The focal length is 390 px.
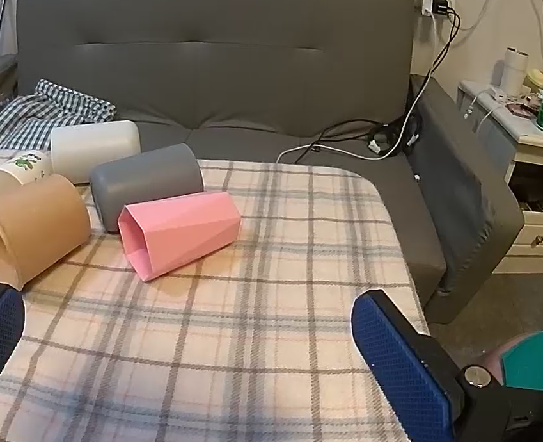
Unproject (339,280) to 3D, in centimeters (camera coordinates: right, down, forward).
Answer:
(6.5, 5.6, 36.5)

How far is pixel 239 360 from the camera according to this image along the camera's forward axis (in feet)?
0.942

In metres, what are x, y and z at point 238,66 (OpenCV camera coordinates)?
(-0.079, -0.403, 0.982)

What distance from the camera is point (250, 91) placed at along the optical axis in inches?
39.85

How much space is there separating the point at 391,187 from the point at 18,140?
0.898m

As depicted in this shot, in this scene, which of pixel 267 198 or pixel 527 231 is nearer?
pixel 267 198

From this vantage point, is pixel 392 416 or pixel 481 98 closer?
pixel 392 416

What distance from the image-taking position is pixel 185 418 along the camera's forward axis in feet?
0.792

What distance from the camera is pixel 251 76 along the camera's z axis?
3.257 feet

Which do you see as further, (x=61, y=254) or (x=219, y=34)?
(x=219, y=34)

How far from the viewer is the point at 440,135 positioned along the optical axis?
2.748 ft

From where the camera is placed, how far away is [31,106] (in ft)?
2.907

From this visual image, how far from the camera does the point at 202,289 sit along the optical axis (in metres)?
0.339

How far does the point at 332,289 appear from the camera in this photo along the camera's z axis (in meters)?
0.355

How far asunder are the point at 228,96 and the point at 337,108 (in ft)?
0.975

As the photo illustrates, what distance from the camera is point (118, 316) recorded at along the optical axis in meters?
0.302

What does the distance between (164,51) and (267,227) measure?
30.23 inches

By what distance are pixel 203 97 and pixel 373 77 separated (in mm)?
466

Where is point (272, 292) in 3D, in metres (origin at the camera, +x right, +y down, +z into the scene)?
(0.002, 0.063, 0.347)

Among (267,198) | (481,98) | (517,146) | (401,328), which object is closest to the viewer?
(401,328)

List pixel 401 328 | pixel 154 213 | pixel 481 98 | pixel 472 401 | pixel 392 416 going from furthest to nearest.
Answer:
pixel 481 98
pixel 154 213
pixel 392 416
pixel 401 328
pixel 472 401

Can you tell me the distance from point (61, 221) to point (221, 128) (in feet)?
2.569

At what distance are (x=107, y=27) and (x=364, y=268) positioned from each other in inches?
37.98
